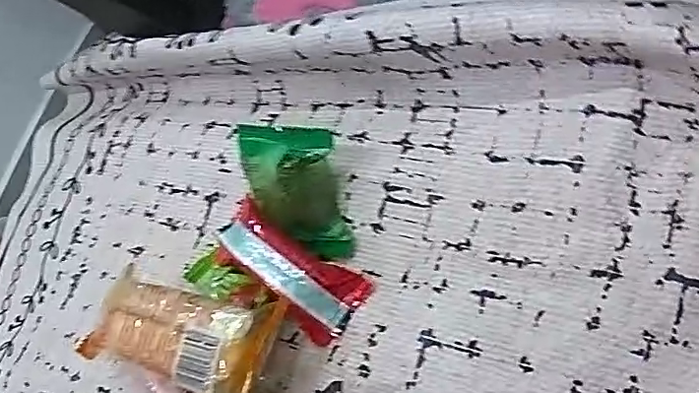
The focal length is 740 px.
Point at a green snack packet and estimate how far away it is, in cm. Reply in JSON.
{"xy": [288, 169], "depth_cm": 30.6}
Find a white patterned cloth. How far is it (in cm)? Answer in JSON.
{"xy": [693, 245], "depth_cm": 21.3}
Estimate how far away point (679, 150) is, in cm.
22.6
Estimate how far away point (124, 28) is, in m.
0.41
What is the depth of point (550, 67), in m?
0.26
